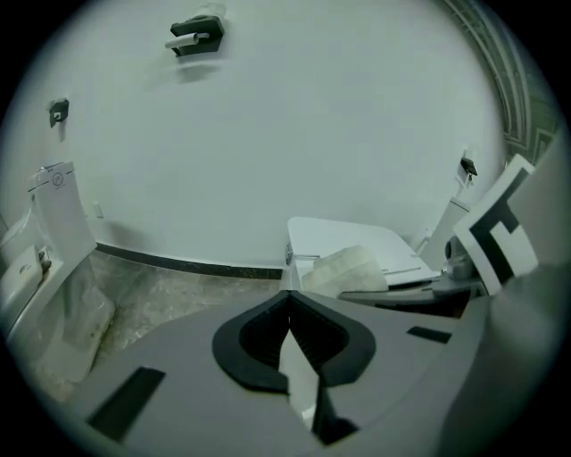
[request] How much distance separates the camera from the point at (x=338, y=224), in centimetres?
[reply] 35.9
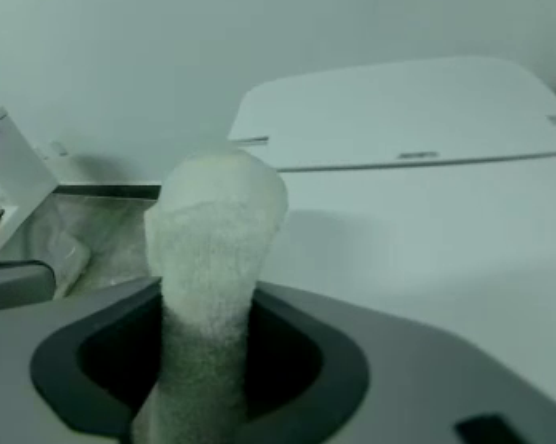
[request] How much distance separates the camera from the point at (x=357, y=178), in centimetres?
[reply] 19.6
